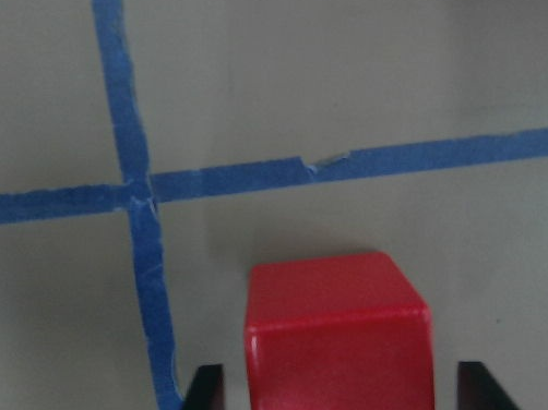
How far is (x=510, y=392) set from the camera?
12.9 cm

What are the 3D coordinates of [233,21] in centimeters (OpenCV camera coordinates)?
(-1.3, -5.8, 16.0)

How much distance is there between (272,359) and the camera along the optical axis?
13.0 cm

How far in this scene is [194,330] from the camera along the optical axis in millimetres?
182

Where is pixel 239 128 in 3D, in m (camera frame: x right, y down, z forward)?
(-0.011, -0.025, 0.167)

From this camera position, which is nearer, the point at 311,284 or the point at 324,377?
the point at 324,377

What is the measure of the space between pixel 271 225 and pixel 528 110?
96 millimetres

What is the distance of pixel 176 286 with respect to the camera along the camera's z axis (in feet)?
0.584

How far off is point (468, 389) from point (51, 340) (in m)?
0.139

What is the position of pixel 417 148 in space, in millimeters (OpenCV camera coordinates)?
(49, -19, 169)

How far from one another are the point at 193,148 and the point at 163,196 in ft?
0.063

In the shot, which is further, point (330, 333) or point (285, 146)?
point (285, 146)

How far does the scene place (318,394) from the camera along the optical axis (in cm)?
13.2

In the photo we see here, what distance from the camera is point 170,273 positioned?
177 mm

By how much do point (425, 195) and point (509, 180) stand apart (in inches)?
1.18

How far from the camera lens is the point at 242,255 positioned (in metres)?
0.176

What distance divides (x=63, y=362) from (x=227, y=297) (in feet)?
0.205

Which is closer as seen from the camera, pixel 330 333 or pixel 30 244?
pixel 330 333

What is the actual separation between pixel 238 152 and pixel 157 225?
0.121 feet

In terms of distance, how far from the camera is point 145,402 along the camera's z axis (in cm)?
18.7

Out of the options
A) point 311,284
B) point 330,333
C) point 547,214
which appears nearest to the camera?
point 330,333

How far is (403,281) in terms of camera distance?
14.7cm

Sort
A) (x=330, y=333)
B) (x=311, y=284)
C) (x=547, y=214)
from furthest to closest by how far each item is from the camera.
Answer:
(x=547, y=214) → (x=311, y=284) → (x=330, y=333)
